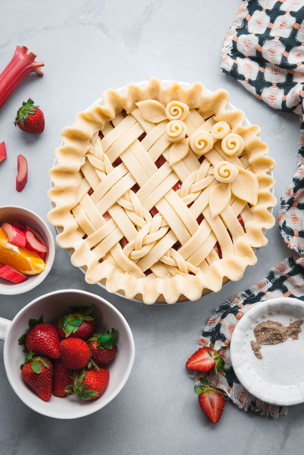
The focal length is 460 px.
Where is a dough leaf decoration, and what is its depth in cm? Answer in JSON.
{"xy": [220, 198], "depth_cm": 50.1}
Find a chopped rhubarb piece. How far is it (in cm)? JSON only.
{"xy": [21, 173], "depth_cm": 57.2}
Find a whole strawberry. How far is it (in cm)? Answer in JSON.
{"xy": [38, 375], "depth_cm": 48.2}
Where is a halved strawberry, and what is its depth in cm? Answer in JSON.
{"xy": [210, 400], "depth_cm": 55.2}
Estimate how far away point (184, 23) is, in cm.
59.7
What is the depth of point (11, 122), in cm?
59.4
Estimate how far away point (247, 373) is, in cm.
53.4
